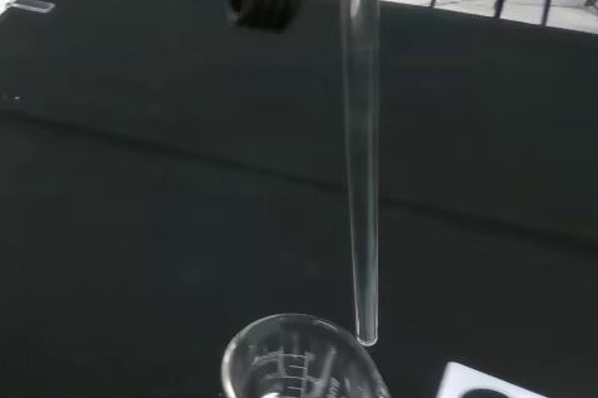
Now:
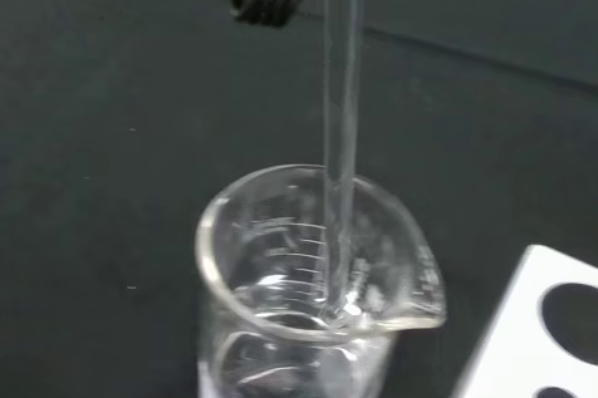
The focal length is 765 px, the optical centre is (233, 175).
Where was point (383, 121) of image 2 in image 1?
[338, 258]
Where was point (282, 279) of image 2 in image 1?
[278, 395]
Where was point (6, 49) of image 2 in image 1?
[33, 215]
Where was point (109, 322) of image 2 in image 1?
out of view
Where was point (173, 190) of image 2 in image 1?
[180, 326]
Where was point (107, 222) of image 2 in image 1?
[131, 357]
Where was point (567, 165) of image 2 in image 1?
[480, 287]
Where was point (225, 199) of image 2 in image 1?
[237, 343]
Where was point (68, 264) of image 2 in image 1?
[104, 394]
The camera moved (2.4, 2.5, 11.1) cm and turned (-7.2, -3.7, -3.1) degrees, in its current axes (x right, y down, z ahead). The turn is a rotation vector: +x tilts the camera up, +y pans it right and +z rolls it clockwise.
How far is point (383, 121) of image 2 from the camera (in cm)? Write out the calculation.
Match in image 1: (338, 258)
Lens distortion: small
With the camera's turn undone = (338, 258) rotated by (7.2, 3.7, 3.1) degrees = (386, 169)
Parallax in y = 169 - 121 = 48 px
Pixels from centre = 169 - 175 = -6 px
Depth = (focal length * move down - pixels from centre * move ahead) / parallax = (765 * 2.5 - (-6) * 11.1) / 48 = (1912.5 - (-66.6)) / 48 = 1979.1 / 48 = 41.2 cm
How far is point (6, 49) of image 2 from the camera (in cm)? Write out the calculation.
Match in image 1: (33, 215)
Lens distortion: small
With the camera's turn undone = (33, 215) rotated by (7.2, 3.7, 3.1) degrees = (85, 109)
Parallax in x = 85 - 6 = 79 px
Pixels from centre = 85 - 233 = -148 px
Depth = (focal length * move right - pixels from centre * move ahead) / parallax = (765 * 2.4 - (-148) * 11.1) / 79 = (1836 - (-1642.8)) / 79 = 3478.8 / 79 = 44.0 cm
